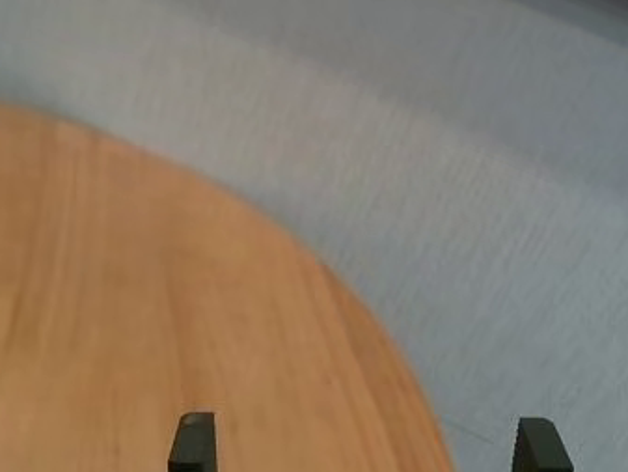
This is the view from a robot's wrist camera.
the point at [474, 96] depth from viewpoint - 19.9 inches
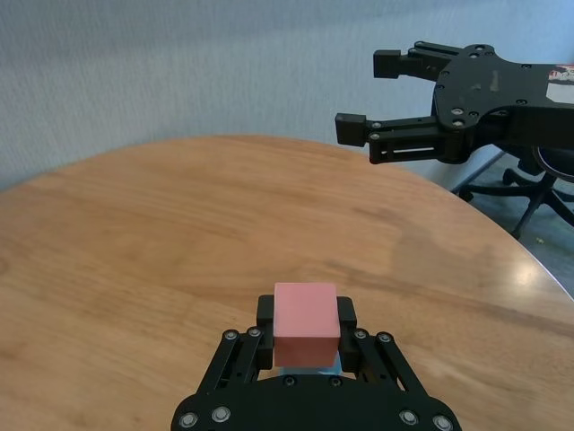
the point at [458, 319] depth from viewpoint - 10.9 inches
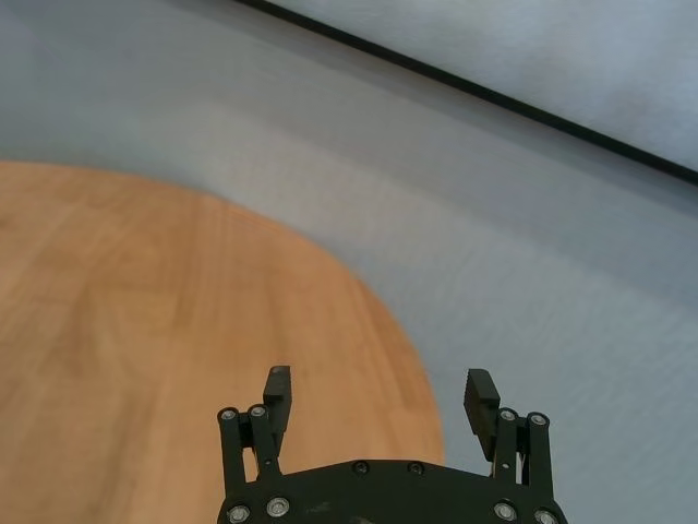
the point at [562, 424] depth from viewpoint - 23.0 inches
